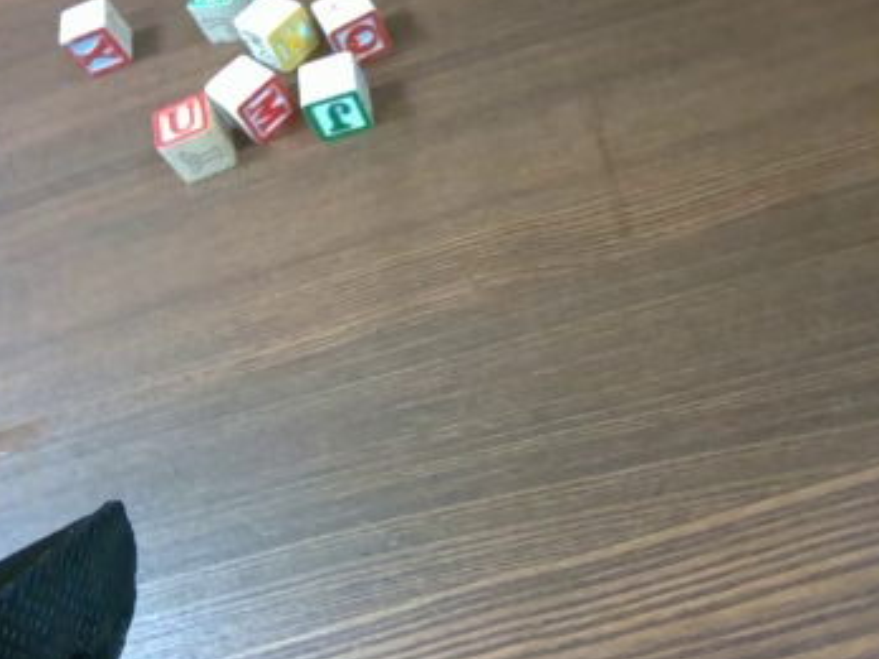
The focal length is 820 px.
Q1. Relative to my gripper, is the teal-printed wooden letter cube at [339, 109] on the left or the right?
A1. Confirmed: left.

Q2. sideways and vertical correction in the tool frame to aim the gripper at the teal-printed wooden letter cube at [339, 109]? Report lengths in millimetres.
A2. It's 101 mm left and 36 mm down in the gripper's frame.

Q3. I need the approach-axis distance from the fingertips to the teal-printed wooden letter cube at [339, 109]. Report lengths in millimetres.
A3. It's 345 mm.

